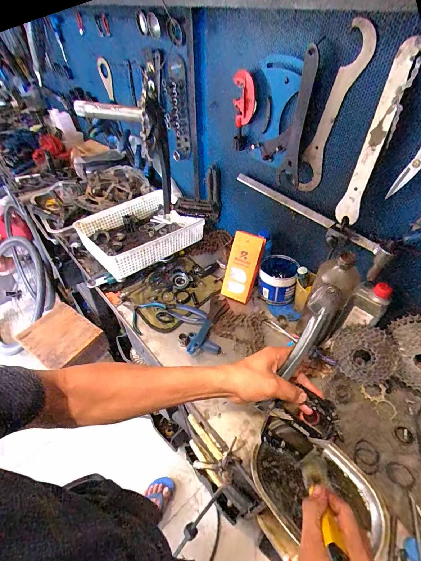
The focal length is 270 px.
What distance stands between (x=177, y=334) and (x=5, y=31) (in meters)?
1.335

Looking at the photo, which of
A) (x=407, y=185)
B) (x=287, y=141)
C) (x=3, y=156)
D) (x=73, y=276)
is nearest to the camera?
(x=407, y=185)

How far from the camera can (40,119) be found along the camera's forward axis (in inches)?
62.30

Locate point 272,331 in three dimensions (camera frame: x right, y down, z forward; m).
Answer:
(0.155, 0.125, 0.682)

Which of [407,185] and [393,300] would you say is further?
[393,300]

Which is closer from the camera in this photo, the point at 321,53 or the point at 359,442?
the point at 321,53

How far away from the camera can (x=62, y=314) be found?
49.61 inches

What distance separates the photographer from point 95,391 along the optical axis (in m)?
0.369

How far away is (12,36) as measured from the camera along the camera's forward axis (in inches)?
40.92

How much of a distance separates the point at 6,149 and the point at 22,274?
82.7cm

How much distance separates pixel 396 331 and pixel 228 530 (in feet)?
3.567

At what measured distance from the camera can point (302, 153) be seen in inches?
21.74

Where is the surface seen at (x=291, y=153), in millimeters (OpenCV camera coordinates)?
(166, -260, 562)

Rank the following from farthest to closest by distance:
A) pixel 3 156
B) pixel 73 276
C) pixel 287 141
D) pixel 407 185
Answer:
pixel 3 156
pixel 73 276
pixel 287 141
pixel 407 185

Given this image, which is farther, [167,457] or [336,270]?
[167,457]

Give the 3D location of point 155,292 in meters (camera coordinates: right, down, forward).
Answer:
(-0.156, 0.034, 0.777)

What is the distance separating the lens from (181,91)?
28.29 inches

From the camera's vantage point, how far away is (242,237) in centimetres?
68.5

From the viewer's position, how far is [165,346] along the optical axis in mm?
662

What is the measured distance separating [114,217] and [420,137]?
785 millimetres

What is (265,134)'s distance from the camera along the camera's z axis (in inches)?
23.19

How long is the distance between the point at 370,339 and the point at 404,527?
30.3cm

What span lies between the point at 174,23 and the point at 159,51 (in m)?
0.171
